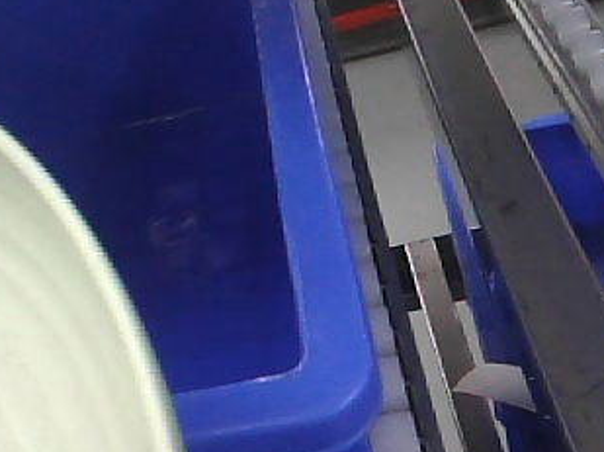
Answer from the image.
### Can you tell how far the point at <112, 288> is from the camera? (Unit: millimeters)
Roughly 134 millimeters from the viewpoint.

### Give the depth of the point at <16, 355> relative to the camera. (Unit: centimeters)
Depth: 16.4 centimeters.

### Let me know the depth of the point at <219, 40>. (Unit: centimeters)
Depth: 66.1 centimeters.

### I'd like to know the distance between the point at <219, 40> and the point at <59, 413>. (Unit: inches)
Straight line: 20.8 inches.

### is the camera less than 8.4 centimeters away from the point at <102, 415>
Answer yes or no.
no

